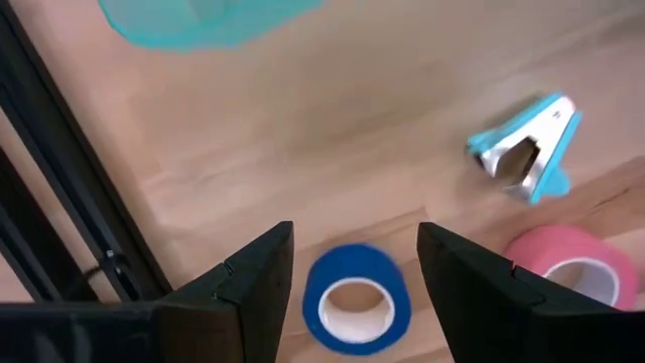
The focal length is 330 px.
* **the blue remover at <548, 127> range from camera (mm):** 164
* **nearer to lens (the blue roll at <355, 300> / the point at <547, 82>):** point at <547, 82>
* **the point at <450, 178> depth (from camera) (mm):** 188
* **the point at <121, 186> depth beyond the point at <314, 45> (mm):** 29
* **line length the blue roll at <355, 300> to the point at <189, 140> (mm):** 144
